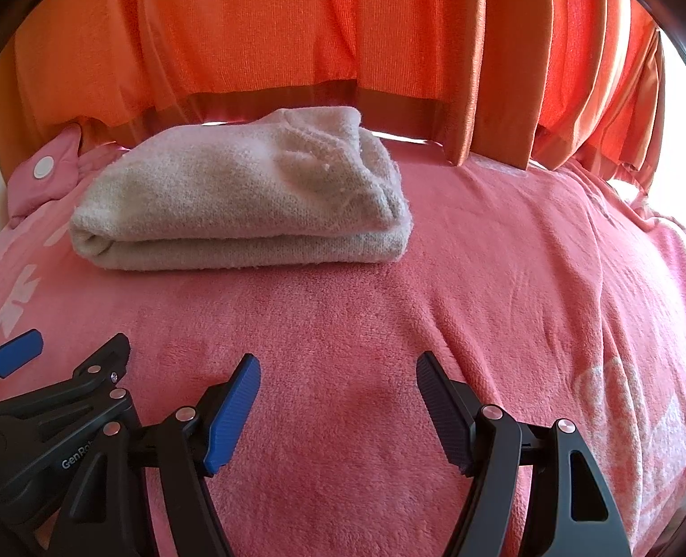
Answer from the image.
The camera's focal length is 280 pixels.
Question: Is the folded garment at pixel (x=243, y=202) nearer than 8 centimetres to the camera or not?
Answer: No

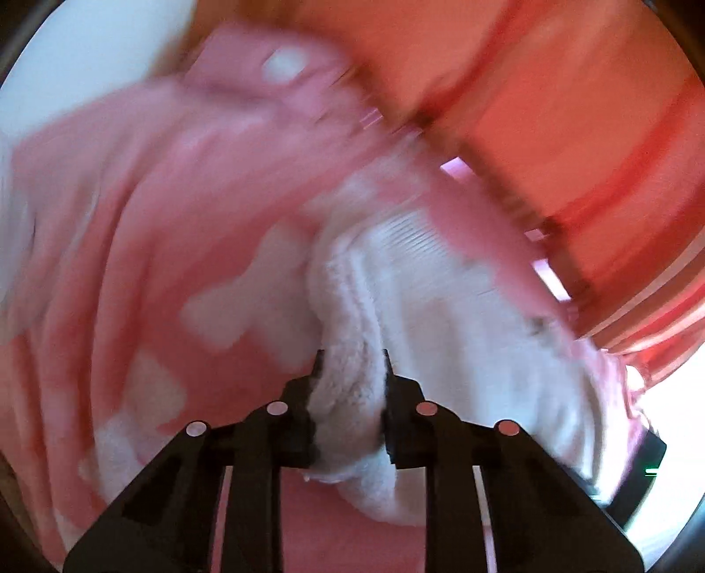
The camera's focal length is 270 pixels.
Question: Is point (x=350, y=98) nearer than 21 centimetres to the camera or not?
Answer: No

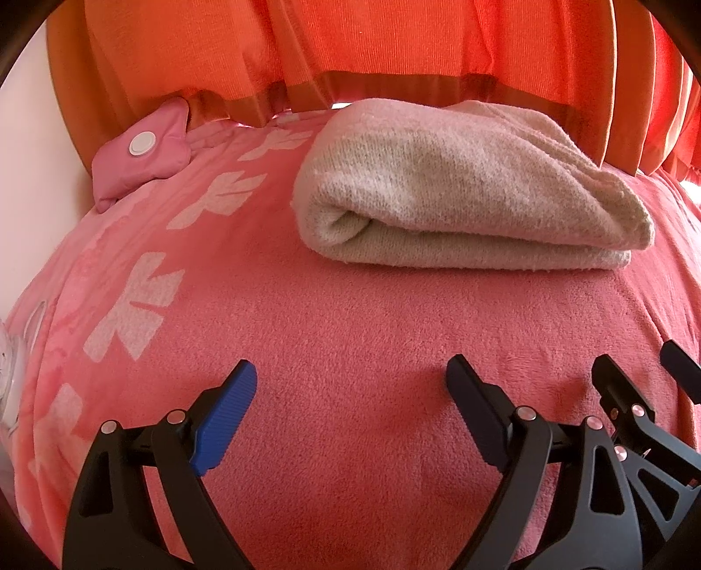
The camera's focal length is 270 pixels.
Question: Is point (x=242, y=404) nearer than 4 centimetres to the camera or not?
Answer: No

